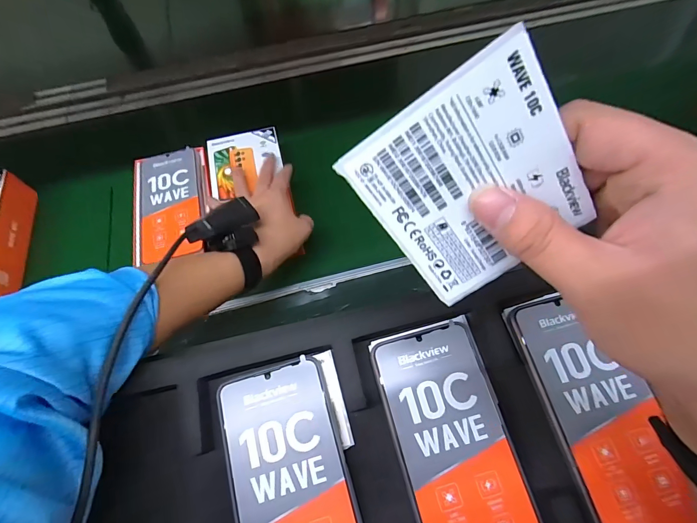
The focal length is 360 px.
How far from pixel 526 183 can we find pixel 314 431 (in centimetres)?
21.2

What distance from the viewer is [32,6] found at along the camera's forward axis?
97.2 cm

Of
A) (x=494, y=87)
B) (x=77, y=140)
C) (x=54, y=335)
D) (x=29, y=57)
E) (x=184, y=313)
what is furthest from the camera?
(x=29, y=57)

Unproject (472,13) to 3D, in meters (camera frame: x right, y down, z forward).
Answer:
(0.252, -0.500, 0.735)

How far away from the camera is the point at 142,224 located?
0.467m

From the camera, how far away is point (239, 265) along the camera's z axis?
1.141 ft

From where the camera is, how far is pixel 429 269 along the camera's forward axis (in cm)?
15.8

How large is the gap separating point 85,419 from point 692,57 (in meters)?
1.135

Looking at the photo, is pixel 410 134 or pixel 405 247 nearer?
pixel 410 134

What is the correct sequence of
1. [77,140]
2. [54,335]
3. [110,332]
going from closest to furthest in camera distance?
[54,335]
[110,332]
[77,140]

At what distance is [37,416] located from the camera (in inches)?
7.23

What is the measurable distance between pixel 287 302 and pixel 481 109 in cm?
37.5

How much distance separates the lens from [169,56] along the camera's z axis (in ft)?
4.054

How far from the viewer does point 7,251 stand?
0.487 metres

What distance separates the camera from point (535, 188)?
0.455 ft

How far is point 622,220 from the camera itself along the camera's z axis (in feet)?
0.406

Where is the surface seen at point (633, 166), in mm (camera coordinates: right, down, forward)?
(96, -32, 118)

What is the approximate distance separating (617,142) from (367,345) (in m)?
0.216

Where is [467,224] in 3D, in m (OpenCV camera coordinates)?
(0.049, -0.015, 0.148)

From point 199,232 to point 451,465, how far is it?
0.895 ft

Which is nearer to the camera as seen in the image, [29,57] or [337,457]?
[337,457]

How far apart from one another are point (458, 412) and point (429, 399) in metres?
0.022

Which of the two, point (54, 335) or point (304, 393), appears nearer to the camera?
point (54, 335)
